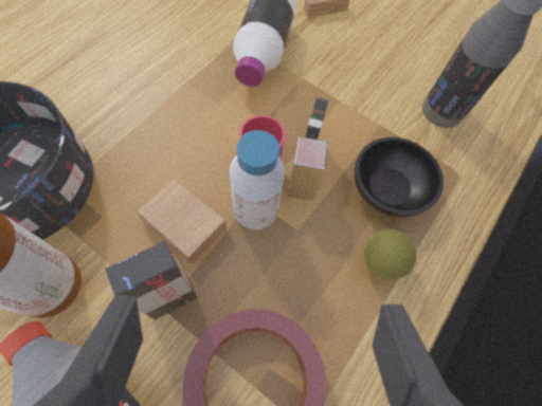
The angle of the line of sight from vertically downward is 25°.
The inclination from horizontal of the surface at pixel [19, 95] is 90°.
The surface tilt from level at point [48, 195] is 90°.
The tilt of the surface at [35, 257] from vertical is 0°.
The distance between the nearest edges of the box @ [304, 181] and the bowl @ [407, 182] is 32 millimeters.
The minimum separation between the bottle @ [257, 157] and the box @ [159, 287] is 67 millimeters.
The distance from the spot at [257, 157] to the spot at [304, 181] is 82 millimeters.
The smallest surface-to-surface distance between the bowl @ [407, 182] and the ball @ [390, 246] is 15 millimeters.
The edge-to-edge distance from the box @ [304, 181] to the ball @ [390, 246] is 63 millimeters.
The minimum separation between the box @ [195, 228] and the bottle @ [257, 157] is 12 millimeters.
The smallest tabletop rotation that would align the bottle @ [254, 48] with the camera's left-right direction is 76°.
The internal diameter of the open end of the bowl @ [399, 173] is 75 millimeters.
